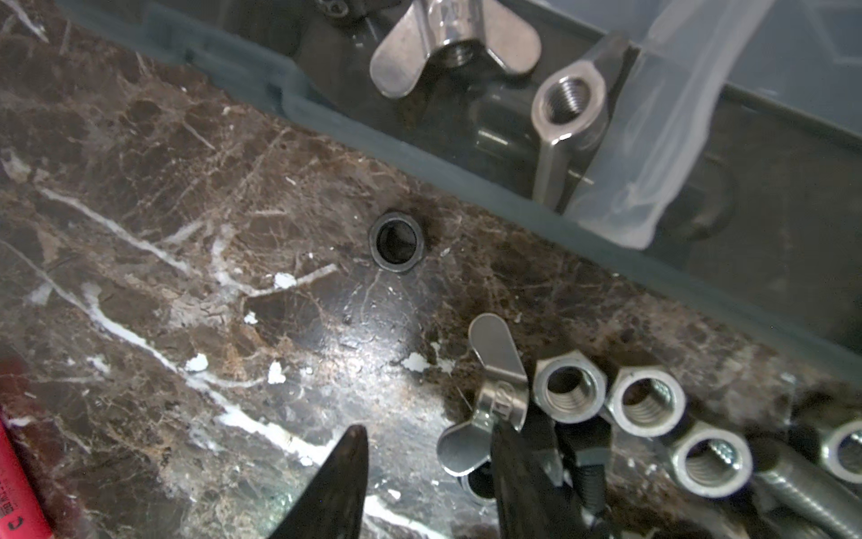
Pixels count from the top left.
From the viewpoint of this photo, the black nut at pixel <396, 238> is twelve centimetres away.
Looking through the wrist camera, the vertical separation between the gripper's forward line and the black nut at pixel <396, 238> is four centimetres up.
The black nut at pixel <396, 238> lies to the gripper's left.
